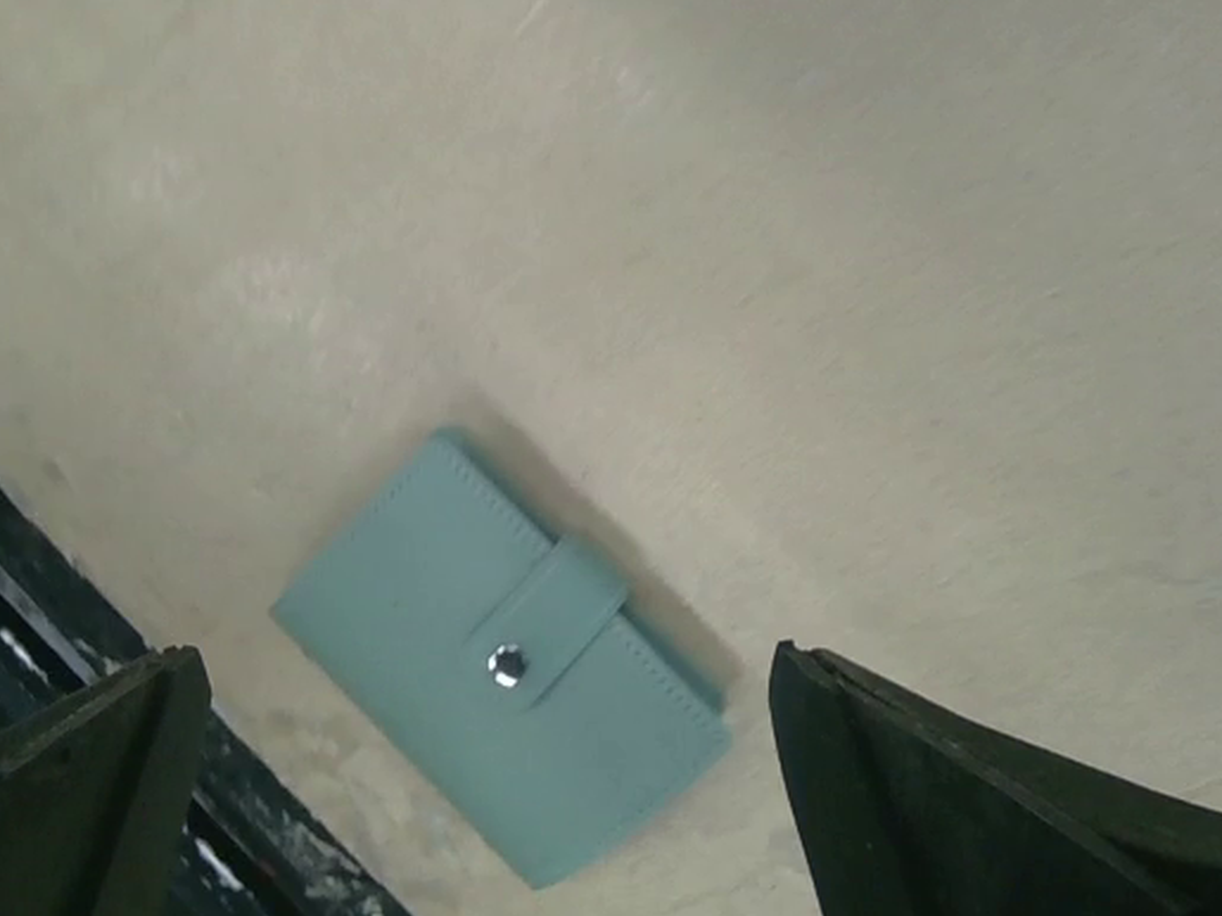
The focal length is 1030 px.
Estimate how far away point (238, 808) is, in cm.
31.6
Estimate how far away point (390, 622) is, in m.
0.269
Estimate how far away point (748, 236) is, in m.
0.245
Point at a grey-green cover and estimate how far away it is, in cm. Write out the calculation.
Location: (563, 753)
Endpoints: (366, 510), (653, 813)
Size in pixels = sqrt((653 - 366)^2 + (813 - 510)^2) = 417 px
Real size ≈ 10.6 cm
Distance = focal length * real size / size in pixels = 1030 * 10.6 / 417 = 26.2 cm
